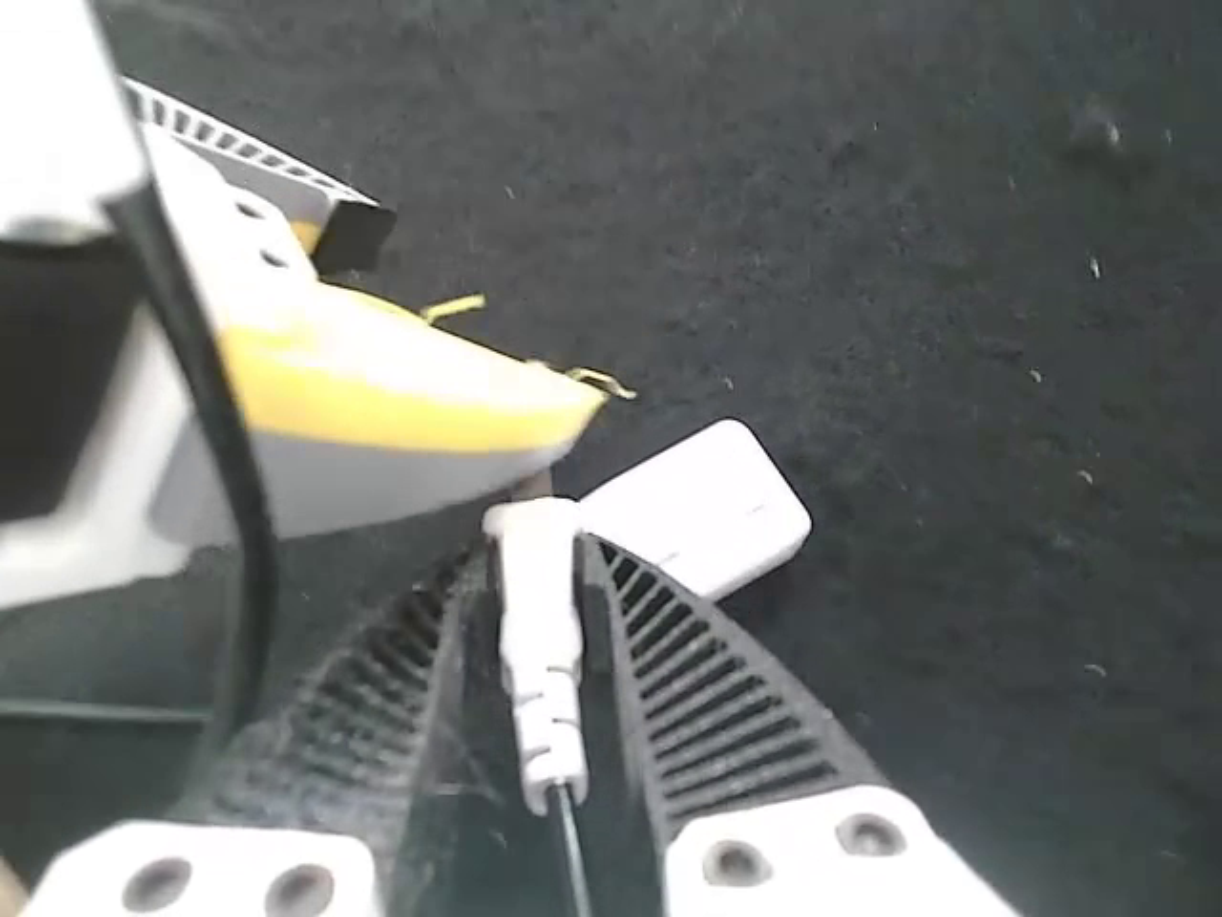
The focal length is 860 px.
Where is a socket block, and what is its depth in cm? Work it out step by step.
Position in the image: (697, 507)
Edge pixels: (658, 454), (735, 588)
Span in the image = √((735 - 658)² + (588 - 454)²) = 155 px
True span ≈ 3.3 cm
Depth = focal length · true span / span in the image = 860 · 3.3 / 155 = 18.3 cm
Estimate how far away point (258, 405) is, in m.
0.084
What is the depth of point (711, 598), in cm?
18.0
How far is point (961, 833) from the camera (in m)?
0.175
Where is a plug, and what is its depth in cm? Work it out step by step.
Position in the image: (541, 652)
Edge pixels: (500, 661), (581, 651)
Span in the image = √((581 - 500)² + (661 - 651)²) = 82 px
True span ≈ 1.1 cm
Depth = focal length · true span / span in the image = 860 · 1.1 / 82 = 11.5 cm
